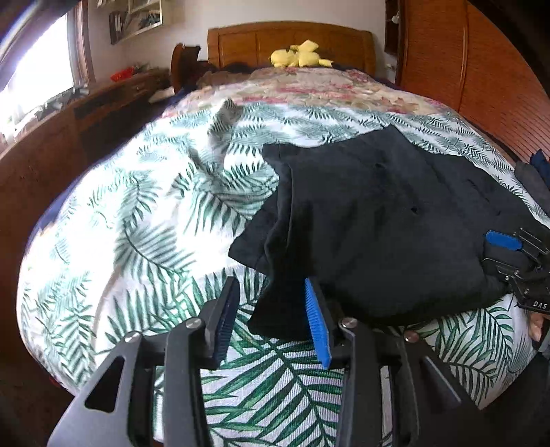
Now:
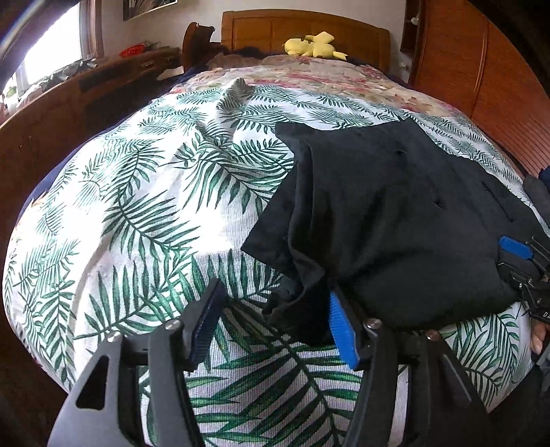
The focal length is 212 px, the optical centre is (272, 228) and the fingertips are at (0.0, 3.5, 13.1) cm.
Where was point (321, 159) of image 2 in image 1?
[303, 178]
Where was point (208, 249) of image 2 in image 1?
[205, 270]
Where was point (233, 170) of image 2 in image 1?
[225, 197]
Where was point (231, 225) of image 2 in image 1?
[224, 247]
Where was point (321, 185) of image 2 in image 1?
[302, 202]
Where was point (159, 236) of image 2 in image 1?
[164, 262]
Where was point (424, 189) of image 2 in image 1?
[404, 196]
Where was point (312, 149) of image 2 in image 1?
[293, 171]
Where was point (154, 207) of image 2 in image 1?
[158, 237]
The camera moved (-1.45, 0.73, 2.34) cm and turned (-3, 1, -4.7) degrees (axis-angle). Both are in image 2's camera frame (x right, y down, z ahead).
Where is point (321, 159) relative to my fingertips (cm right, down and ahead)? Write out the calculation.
Match in image 1: (303, 178)
Lens distortion: too large to triangulate
Estimated depth ≈ 15.5 cm
Right of the camera ≈ 3.7 cm
Down from the camera ≈ -5.3 cm
Offset = (right, down, depth) − fingertips = (3.7, -5.3, 15.5) − (0.0, 3.5, 13.1) = (3.7, -8.8, 2.4) cm
Between the fingers? no
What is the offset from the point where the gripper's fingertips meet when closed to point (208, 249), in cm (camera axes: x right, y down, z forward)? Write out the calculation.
Match in image 1: (205, 270)
Lens distortion: small
With the camera's turn undone = (205, 270) rotated by (3, -1, 4.7) degrees = (199, 253)
Shift in x = 199 − 208 = -9 px, too small to triangulate
Estimated depth ≈ 13.9 cm
Right of the camera ≈ -4.4 cm
Down from the camera ≈ 1.4 cm
Offset = (right, down, depth) − fingertips = (-4.4, 1.4, 13.9) − (0.0, 3.5, 13.1) = (-4.4, -2.1, 0.8) cm
Between the fingers? maybe
